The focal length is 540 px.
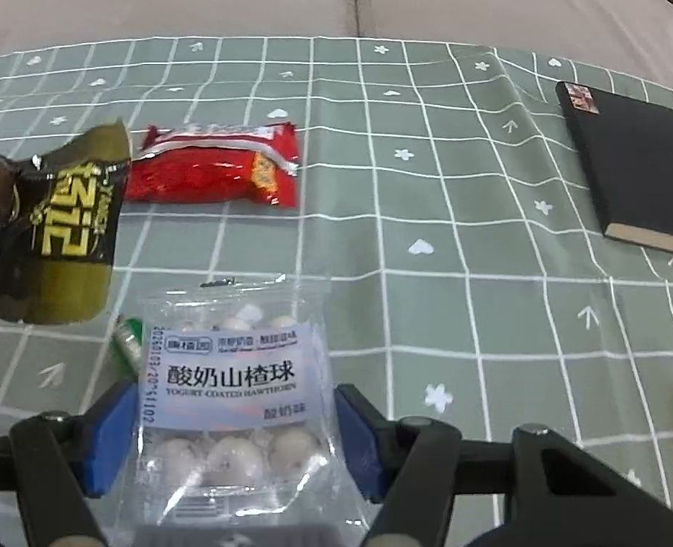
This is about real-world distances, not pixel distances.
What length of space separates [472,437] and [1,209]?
0.675 feet

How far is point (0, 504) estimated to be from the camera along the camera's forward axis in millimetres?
184

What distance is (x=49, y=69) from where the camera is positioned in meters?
0.472

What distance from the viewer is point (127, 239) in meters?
0.301

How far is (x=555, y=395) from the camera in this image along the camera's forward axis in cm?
24.4

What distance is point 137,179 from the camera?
0.317 metres

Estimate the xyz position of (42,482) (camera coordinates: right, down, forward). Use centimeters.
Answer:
(-4.1, 3.1, 6.5)

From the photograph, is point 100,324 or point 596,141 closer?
point 100,324

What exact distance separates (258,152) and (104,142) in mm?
171

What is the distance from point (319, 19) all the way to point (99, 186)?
0.487m

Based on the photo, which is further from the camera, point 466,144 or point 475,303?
point 466,144

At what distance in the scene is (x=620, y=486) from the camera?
0.232 ft

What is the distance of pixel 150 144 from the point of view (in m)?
0.343

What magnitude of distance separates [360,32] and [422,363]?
428mm

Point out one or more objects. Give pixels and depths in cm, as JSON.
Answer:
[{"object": "green checked cloth", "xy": [389, 141], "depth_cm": 38.3}]

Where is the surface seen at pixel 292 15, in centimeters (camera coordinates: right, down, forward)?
(-4.1, -29.0, 56.1)

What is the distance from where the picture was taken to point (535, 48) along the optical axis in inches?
20.61

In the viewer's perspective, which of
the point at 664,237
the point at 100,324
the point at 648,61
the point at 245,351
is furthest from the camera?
the point at 648,61
